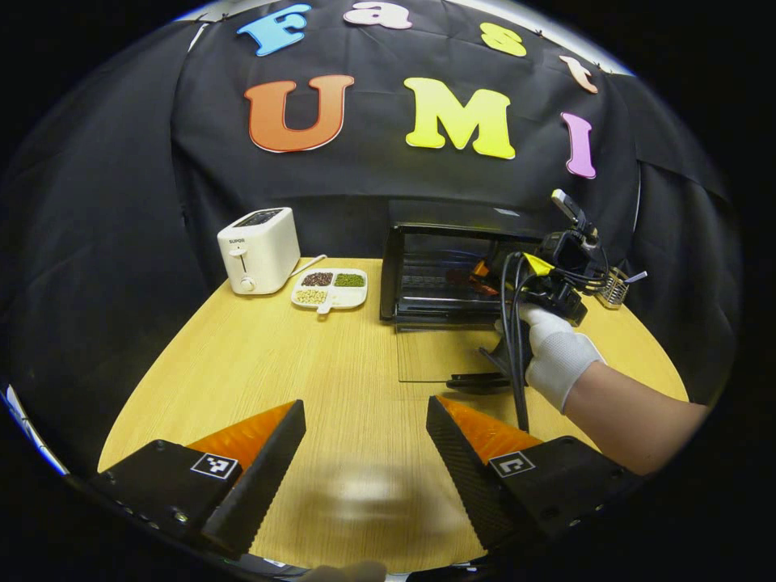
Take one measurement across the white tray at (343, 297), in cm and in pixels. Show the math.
Physical size ≈ 15.1 cm
Edges: (293, 291), (367, 291)
Size in pixels = 367 - 293 = 74 px
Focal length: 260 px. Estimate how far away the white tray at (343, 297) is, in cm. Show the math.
Depth = focal length · physical size / size in pixels = 260 · 15.1 / 74 = 53.1 cm
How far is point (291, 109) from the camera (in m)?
0.48
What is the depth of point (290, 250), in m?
0.57
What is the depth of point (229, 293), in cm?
51.7
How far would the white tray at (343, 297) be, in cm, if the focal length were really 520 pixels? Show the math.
Depth = focal length · physical size / size in pixels = 520 · 15.1 / 74 = 106.1 cm
